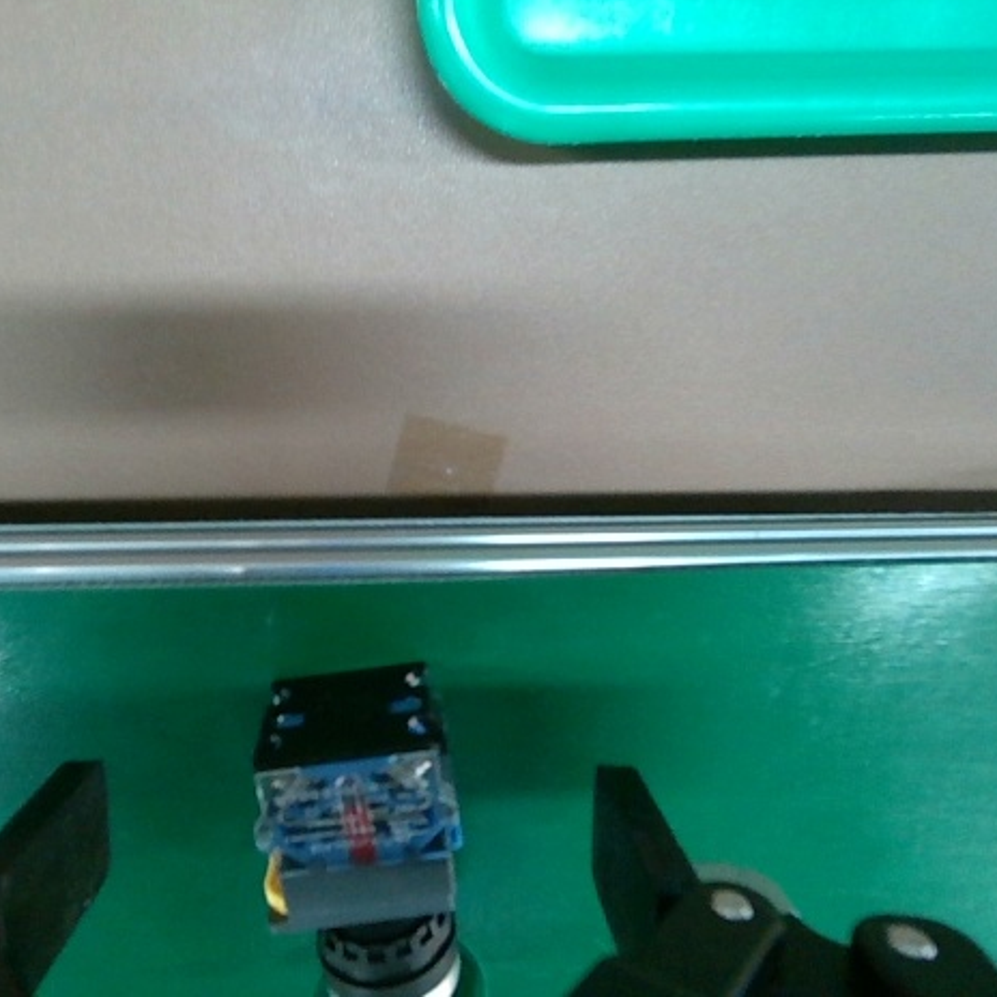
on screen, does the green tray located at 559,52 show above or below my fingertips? above
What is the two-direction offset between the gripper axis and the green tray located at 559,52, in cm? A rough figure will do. 5 centimeters to the right, then 16 centimeters up
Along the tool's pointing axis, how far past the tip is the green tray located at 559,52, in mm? 52 millimeters
